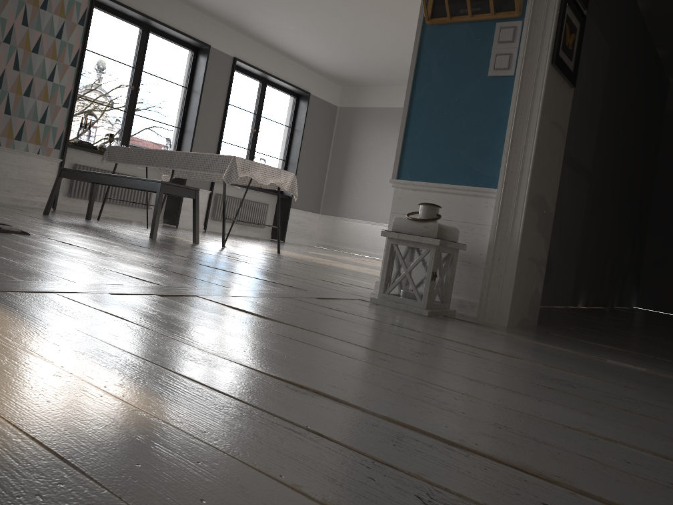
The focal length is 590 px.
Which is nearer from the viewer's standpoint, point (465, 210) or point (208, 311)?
point (208, 311)

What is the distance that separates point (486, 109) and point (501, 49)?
29cm

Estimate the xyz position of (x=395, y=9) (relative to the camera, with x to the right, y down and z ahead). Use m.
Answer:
(0.70, -2.85, 6.74)

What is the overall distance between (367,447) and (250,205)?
355 inches

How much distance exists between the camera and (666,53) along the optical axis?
673cm

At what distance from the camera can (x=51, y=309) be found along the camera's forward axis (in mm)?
1317

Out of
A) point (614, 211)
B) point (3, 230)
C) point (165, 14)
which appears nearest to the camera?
point (3, 230)

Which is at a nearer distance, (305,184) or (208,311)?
(208,311)

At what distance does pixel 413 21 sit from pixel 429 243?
5.38 m

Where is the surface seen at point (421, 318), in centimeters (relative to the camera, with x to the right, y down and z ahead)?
(33, 26, 235)

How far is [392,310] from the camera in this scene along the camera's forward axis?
2.45 meters

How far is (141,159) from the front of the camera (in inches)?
224

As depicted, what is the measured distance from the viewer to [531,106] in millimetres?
2575

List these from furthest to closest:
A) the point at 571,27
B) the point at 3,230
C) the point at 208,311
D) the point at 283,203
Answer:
the point at 283,203
the point at 3,230
the point at 571,27
the point at 208,311

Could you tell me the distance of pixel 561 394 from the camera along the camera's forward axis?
1352mm

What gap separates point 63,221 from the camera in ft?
15.8

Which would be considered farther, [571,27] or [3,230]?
[3,230]

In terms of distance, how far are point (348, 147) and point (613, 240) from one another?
5.51m

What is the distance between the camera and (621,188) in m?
6.11

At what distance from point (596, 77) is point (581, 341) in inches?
122

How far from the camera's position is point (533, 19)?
8.48ft

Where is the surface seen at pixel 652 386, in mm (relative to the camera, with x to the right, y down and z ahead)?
(881, 372, 1673)

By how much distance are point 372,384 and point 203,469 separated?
0.53 metres
